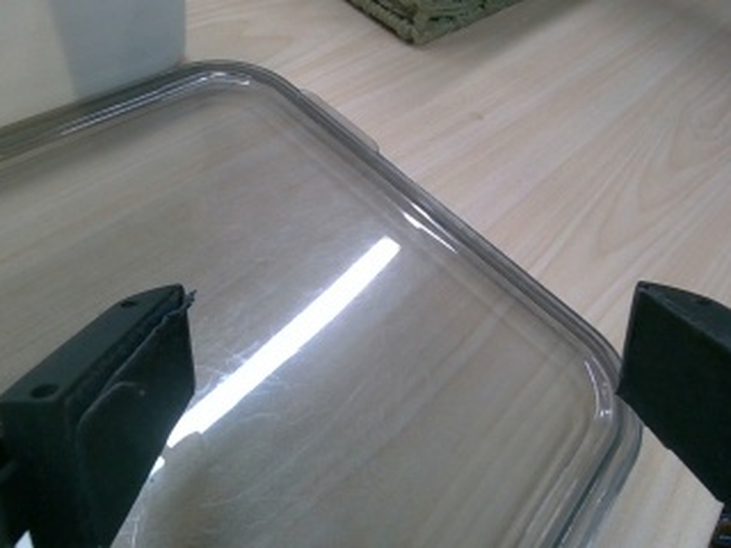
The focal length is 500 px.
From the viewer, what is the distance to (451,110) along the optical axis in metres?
0.23

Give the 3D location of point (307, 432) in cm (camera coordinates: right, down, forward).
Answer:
(-1.5, 4.2, 13.0)

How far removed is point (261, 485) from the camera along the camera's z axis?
120 mm

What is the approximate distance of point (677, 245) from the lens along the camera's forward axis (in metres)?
0.21

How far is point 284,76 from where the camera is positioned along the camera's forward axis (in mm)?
213

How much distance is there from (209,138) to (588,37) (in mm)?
239

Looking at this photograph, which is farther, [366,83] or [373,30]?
[373,30]

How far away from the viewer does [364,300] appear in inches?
6.19

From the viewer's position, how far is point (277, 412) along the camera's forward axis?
0.13m

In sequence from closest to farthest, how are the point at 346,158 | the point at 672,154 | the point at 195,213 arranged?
1. the point at 195,213
2. the point at 346,158
3. the point at 672,154

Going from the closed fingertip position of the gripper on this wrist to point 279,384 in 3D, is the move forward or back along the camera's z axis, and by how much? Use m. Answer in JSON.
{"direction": "forward", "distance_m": 0.022}

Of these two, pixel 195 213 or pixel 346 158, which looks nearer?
pixel 195 213

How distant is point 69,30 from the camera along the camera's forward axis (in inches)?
5.99

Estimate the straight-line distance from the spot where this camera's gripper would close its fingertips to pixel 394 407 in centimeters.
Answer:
3.9

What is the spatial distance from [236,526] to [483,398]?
0.08m

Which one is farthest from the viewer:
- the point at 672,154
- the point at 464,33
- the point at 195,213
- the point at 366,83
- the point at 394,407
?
the point at 464,33

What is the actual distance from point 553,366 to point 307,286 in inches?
3.25

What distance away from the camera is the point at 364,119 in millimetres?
208

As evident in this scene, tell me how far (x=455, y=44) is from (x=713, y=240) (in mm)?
154

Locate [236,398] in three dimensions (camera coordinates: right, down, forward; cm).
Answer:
(-3.4, 3.3, 13.1)

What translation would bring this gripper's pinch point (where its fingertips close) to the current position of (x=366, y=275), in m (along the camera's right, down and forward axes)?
(-0.008, -0.007, 0.049)

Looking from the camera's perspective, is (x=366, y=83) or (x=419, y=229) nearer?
(x=419, y=229)

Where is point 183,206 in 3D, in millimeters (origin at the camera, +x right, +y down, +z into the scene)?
(-60, -22, 162)

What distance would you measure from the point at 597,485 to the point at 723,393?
0.08m

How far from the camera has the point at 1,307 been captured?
130mm

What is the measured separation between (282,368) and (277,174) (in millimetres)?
75

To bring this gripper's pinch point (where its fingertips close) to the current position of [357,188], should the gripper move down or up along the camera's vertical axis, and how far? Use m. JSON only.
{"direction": "up", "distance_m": 0.039}
